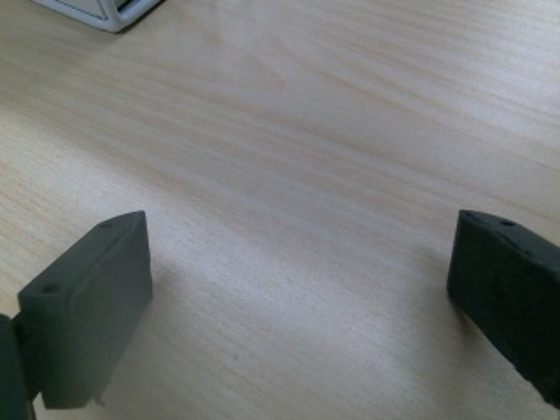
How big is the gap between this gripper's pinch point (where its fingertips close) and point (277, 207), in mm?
9

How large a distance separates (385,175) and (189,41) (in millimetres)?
94

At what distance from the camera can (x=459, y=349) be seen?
0.316ft

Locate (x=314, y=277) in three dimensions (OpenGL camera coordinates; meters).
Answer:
(0.009, -0.018, -0.104)

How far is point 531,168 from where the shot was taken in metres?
0.124

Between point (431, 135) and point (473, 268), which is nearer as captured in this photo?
point (473, 268)

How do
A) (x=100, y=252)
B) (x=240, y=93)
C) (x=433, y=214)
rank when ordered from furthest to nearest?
(x=240, y=93), (x=433, y=214), (x=100, y=252)

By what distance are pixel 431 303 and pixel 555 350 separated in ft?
0.126

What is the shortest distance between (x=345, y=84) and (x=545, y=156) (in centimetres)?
7.0

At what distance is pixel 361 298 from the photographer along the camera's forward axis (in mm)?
102

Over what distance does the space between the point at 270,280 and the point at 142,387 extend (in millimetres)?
41

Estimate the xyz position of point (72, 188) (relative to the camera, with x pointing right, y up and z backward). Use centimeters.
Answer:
(-6.5, 0.7, -11.6)

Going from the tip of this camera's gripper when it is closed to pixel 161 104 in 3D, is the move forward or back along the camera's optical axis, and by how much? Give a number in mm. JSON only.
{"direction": "forward", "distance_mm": 21}

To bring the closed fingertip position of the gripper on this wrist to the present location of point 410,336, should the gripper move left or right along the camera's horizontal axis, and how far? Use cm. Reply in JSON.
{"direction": "right", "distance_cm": 2.9}

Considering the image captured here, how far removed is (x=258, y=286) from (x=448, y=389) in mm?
52

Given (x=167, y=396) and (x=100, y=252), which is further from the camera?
(x=167, y=396)

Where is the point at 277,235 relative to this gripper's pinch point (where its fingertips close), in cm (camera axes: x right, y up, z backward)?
(-0.5, -0.1, 0.3)

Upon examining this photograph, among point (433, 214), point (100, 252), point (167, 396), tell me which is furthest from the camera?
point (433, 214)

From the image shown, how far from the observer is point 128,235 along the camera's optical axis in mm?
76

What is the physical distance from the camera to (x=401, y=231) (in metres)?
0.112

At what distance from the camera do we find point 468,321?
3.93 inches

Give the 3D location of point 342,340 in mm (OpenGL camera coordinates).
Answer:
(16, -33, -96)

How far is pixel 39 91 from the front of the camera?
13.5 centimetres

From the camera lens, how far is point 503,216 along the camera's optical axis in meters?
0.115

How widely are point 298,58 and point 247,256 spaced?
3.27 inches

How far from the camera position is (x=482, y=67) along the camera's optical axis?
0.146 meters

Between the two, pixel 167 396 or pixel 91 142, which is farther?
pixel 91 142
